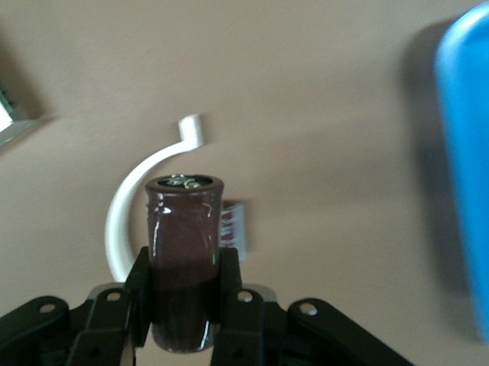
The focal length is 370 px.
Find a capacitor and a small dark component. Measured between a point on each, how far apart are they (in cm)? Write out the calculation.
Capacitor: at (182, 262), depth ≈ 13.0 cm
Small dark component: at (233, 227), depth ≈ 28.4 cm
Gap across the image ≈ 3.5 cm
Depth gap = 28.4 - 13.0 = 15.4 cm
Straight-line distance = √(gap across the image² + depth gap²) = √(3.5² + 15.4²) = 15.8 cm
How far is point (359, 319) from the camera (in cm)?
31.1
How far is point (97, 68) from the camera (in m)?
0.304
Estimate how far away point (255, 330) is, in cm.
9.5
